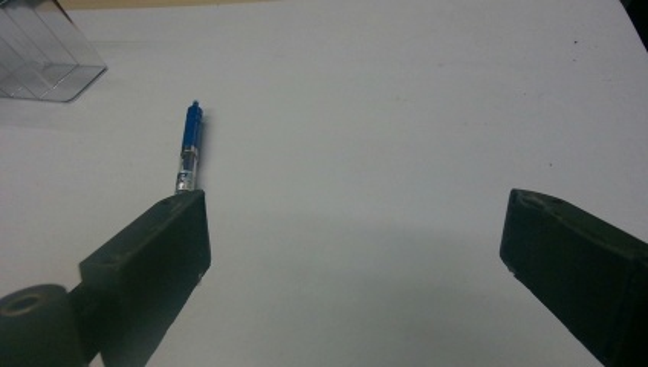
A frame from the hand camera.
I need the actual distance from point [398, 106] to point [265, 153], not the on-screen one. I need it in centimeters. Roughly is fine.

~10cm

Range to point [398, 106] in centimeters? Roughly is fine.

~24cm

Guess how far point [421, 231] is from the lens. I need it in centimeters. Roughly is fine.

~18cm

Please tell me the depth of point [385, 98] as seen from the camera. I need it in centimeters. Roughly is fine.

~24cm

Can you tell how far point [265, 153] is from the camera in centimeters? Roughly is fine.

~23cm

Guess how far point [526, 259] is from the lens. I need it in centimeters. Roughly is fine.

~8cm

